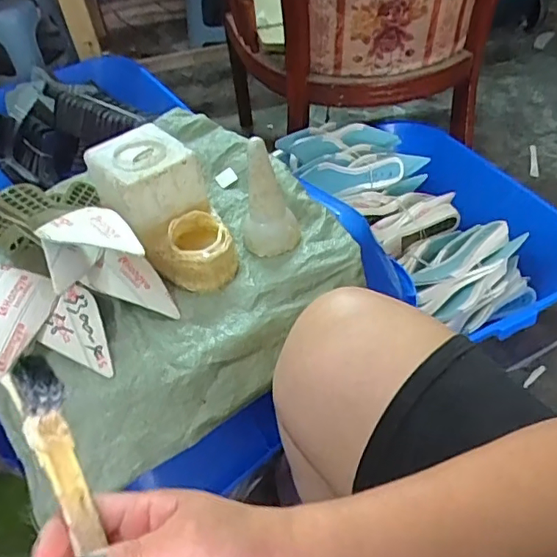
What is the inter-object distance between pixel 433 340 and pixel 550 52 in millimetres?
1823

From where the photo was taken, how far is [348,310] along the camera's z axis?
49.4cm

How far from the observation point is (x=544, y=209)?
103.6 cm

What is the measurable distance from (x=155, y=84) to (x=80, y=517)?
145.8cm

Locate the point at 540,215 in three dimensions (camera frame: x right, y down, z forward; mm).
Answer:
(488, -117, 1023)

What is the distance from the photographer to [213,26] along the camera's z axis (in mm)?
1894

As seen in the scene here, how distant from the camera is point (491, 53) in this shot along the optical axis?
5.719 feet

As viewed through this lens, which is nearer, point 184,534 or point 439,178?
point 184,534

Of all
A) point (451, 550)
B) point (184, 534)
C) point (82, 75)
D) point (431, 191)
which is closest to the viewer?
point (184, 534)

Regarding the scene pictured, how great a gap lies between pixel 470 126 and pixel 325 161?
0.583 metres

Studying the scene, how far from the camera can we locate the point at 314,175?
107.8 cm

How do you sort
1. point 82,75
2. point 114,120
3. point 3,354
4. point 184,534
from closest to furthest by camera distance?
point 184,534 < point 3,354 < point 114,120 < point 82,75

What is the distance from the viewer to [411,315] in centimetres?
50.4

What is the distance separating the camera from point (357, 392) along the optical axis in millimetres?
451

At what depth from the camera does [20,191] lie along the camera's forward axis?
26.13 inches

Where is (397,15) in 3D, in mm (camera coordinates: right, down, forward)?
(225, -496, 1036)

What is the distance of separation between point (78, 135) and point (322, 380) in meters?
1.155

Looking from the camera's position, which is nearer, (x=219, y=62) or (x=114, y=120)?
(x=114, y=120)

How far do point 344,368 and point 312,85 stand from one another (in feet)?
2.764

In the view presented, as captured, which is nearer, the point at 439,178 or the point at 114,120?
the point at 439,178

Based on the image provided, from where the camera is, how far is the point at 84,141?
138.6cm

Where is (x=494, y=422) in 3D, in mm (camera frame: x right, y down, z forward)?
(167, 111, 424)

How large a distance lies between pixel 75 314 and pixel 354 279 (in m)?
0.326
